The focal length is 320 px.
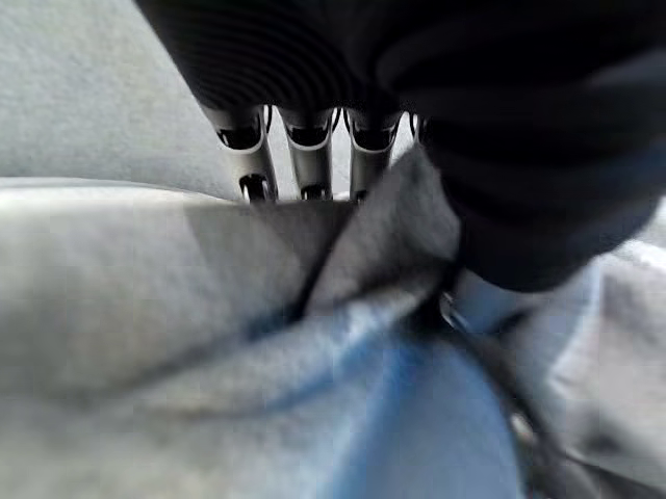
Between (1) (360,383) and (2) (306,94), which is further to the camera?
(1) (360,383)

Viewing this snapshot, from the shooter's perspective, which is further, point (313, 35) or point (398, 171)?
point (398, 171)

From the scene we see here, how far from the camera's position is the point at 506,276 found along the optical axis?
2.89 inches

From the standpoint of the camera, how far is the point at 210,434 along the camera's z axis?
67 mm

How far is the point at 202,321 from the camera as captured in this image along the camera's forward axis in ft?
0.269

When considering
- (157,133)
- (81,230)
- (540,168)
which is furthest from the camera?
(157,133)

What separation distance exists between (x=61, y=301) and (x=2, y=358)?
0.045ft

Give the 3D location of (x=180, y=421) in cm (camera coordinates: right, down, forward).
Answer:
(-3.4, 3.3, 7.0)

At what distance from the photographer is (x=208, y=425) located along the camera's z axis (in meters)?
0.069

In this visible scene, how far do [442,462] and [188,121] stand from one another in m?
0.502

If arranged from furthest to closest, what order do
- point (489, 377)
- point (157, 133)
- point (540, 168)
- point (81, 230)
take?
point (157, 133) → point (489, 377) → point (81, 230) → point (540, 168)

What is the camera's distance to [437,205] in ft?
0.243

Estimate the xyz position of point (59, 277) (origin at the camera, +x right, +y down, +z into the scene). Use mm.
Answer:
(-59, 2, 69)

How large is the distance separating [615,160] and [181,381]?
0.293 ft

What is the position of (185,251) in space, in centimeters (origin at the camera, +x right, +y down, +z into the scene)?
(-3.9, -0.4, 8.3)

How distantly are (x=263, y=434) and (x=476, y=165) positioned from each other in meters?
0.066

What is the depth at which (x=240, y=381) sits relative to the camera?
0.079 meters

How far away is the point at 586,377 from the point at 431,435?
53 mm

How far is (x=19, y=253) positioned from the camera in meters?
0.067

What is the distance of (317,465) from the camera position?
6.8 centimetres

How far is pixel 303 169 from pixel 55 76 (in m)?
0.520

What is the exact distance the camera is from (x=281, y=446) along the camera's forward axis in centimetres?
6.7
